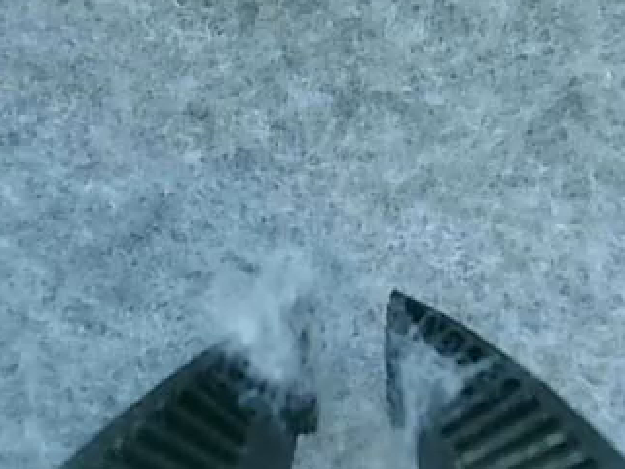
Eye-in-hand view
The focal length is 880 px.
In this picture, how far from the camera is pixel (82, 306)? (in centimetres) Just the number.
13.6
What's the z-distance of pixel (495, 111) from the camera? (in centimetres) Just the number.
13.2
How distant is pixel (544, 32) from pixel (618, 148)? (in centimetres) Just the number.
2.1
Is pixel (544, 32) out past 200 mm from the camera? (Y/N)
N
